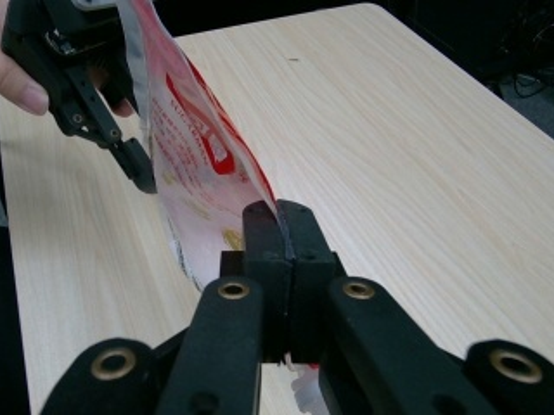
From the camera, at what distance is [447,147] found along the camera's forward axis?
452 mm

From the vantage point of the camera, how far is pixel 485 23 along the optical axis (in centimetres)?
140.8

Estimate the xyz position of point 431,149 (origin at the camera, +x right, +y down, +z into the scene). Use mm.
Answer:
(175, -66, 446)

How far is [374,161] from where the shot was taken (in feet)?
1.393

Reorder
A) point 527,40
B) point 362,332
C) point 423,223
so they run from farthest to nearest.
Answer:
point 527,40
point 423,223
point 362,332

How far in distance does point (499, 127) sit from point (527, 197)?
0.362 feet

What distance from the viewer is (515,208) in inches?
16.14

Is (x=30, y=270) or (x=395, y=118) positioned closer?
(x=30, y=270)

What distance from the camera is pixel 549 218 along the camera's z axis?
1.336 feet

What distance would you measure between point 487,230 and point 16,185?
0.465 m

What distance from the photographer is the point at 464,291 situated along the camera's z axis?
1.129 ft

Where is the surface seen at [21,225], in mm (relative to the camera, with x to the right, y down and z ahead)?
(-233, 17, 322)

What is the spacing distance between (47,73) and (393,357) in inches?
8.33

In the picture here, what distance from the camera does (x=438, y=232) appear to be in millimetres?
378

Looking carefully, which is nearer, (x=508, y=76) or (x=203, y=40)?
(x=203, y=40)

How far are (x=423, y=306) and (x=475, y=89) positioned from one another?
1.128 feet

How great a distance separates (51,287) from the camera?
294 millimetres

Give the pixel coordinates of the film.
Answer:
(208, 149)
